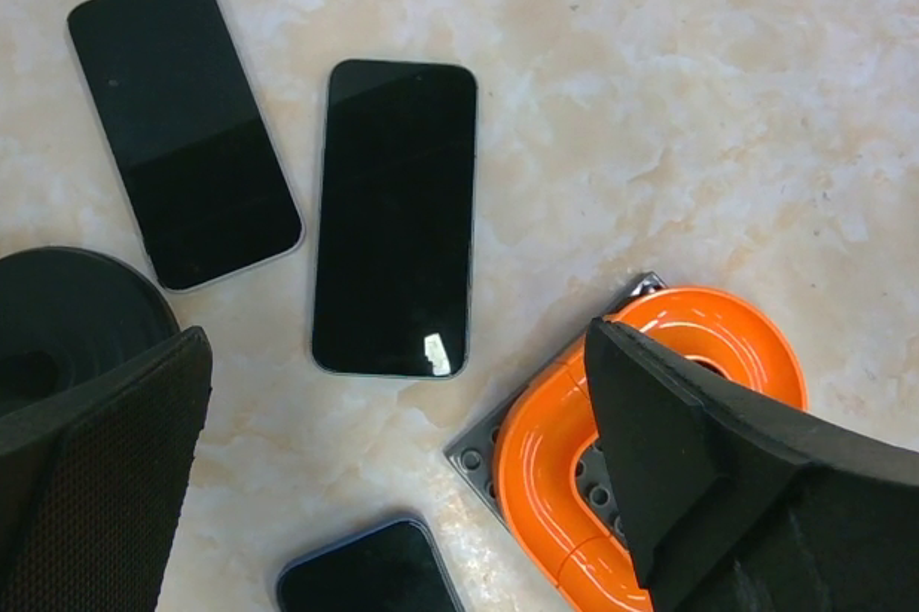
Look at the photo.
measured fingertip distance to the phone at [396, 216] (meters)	0.15
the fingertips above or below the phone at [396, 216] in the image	below
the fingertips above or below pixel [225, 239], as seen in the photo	below
